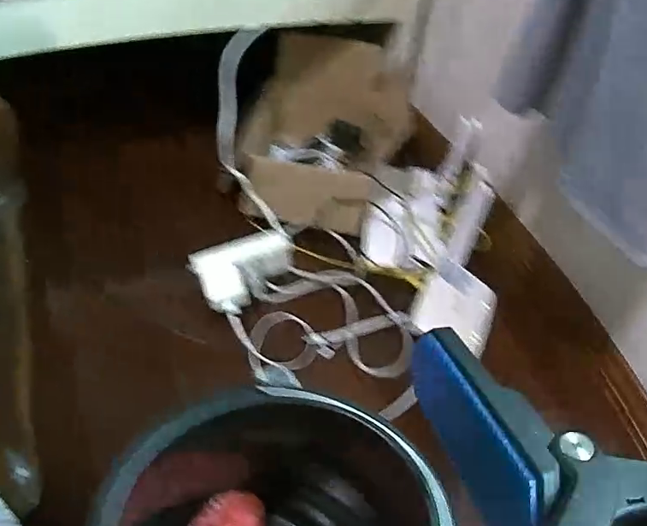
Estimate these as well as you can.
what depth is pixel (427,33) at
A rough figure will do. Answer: The camera is 0.92 m from pixel (427,33).
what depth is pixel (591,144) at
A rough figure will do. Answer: The camera is 0.47 m from pixel (591,144).
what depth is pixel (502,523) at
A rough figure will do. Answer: The camera is 0.08 m from pixel (502,523).
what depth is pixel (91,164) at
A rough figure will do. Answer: The camera is 0.88 m from pixel (91,164).
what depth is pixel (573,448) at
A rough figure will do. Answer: The camera is 0.08 m from pixel (573,448).
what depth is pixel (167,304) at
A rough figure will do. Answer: The camera is 0.71 m from pixel (167,304).
